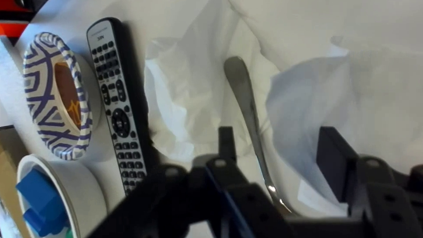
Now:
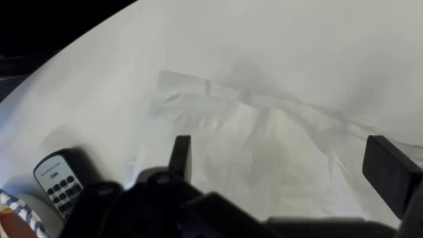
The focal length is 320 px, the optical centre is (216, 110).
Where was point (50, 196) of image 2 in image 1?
[93, 56]
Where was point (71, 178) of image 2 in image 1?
[112, 43]
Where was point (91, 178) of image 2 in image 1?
[127, 51]
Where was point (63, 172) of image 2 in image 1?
[107, 36]
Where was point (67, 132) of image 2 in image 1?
[121, 8]
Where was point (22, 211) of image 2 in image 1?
[70, 59]
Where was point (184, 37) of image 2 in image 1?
out of view
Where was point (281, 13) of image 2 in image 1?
out of view
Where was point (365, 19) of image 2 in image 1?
out of view
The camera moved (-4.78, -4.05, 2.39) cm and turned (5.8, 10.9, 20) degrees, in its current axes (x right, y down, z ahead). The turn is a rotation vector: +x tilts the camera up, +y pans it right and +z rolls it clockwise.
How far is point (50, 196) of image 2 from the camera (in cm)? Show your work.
Match in image 1: (93, 56)
Lens distortion: small
Corrected for the turn = (93, 56) rotated by (-5.8, -10.9, -20) degrees = (12, 145)
Parallax in y = 145 - 196 = -51 px
Pixels from centre = 145 - 110 = 35 px
Depth = (focal length * move down - pixels from centre * move ahead) / parallax = (320 * (-4.05) - 35 * 2.39) / (-51) = (-1296 - 83.65) / (-51) = -1379.65 / (-51) = 27.1 cm
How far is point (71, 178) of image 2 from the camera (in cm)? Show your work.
Match in image 1: (112, 43)
Lens distortion: small
Corrected for the turn = (112, 43) rotated by (-5.8, -10.9, -20) degrees = (29, 125)
Parallax in y = 125 - 178 = -53 px
Pixels from centre = 125 - 110 = 15 px
Depth = (focal length * move down - pixels from centre * move ahead) / parallax = (320 * (-4.05) - 15 * 2.39) / (-53) = (-1296 - 35.85) / (-53) = -1331.85 / (-53) = 25.1 cm
